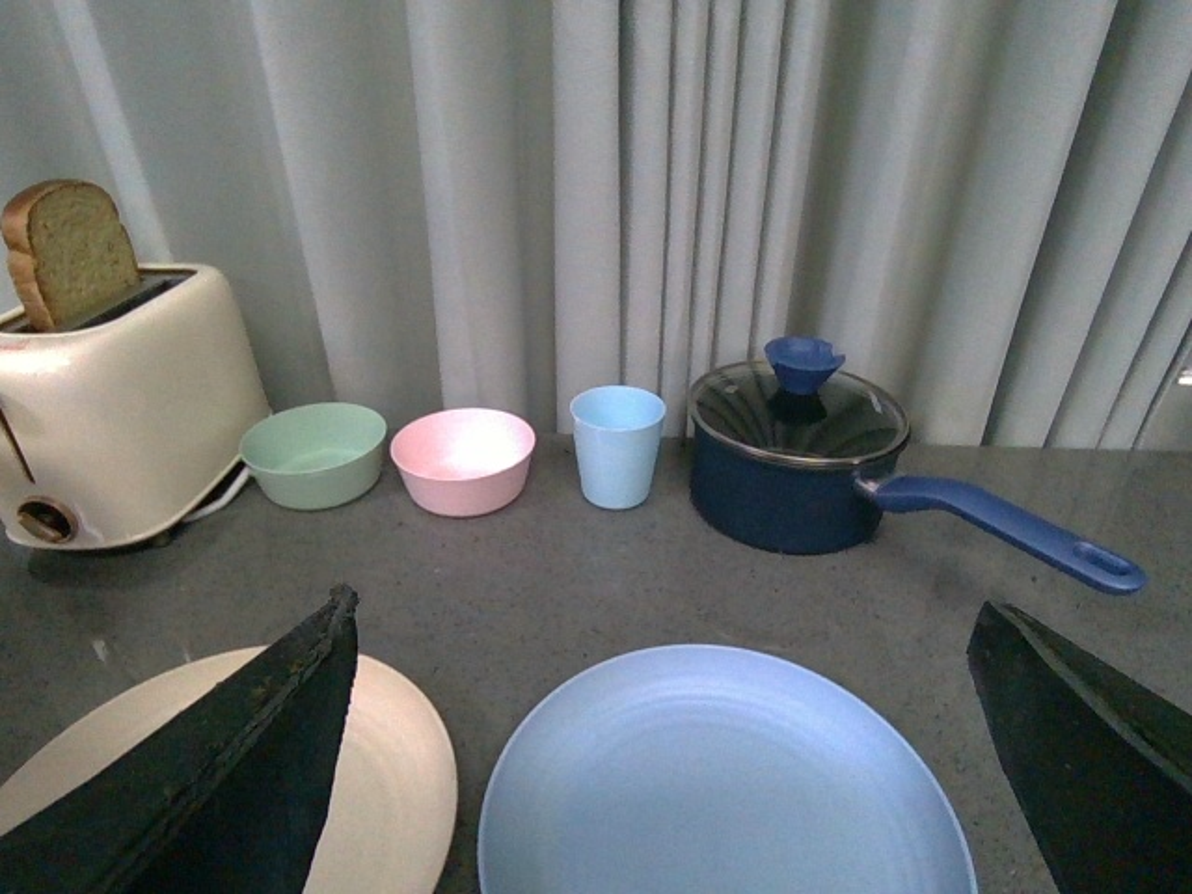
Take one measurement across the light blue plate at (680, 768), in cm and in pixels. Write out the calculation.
Physical span ≈ 21.3 cm
Opposite edges: (496, 769), (926, 769)
Apparent span = 926 − 496 = 430 px
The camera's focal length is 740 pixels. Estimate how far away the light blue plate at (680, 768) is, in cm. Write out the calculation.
Distance from the camera = focal length × physical span / apparent span = 740 × 21.3 / 430 = 36.7 cm
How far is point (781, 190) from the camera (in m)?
0.579
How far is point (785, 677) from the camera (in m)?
0.424
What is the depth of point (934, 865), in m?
0.334
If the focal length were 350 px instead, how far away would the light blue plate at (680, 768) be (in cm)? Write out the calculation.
Distance from the camera = focal length × physical span / apparent span = 350 × 21.3 / 430 = 17.3 cm
